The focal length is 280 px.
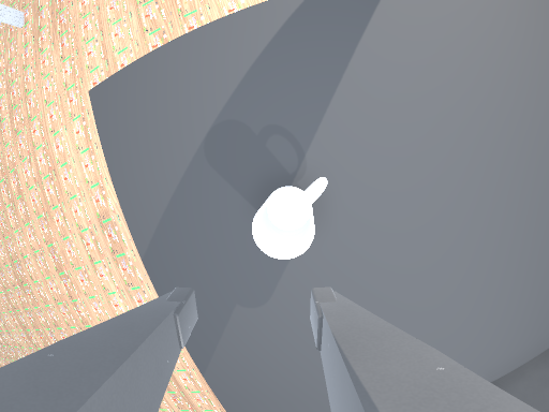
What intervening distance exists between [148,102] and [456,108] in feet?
1.593

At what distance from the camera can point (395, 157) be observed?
380mm

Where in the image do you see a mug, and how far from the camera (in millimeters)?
(287, 221), 411 millimeters

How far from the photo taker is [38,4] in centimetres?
98.3

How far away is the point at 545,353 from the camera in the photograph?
1.323 feet

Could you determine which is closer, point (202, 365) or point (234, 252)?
point (234, 252)

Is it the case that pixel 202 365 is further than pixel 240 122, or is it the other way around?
pixel 202 365

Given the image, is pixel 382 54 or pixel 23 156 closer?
pixel 382 54

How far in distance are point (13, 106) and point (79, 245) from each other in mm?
1010

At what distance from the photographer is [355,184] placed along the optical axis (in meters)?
0.394

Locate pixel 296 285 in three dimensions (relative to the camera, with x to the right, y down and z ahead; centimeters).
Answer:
(3.5, 12.7, 43.4)

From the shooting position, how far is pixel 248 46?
1.216ft

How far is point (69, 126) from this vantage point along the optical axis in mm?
1102

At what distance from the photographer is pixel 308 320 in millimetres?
444

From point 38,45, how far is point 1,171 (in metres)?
0.837

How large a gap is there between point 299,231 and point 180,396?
62.20 inches

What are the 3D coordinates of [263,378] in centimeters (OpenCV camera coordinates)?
(-2.2, 33.7, 48.1)

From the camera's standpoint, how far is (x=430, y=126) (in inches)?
14.34
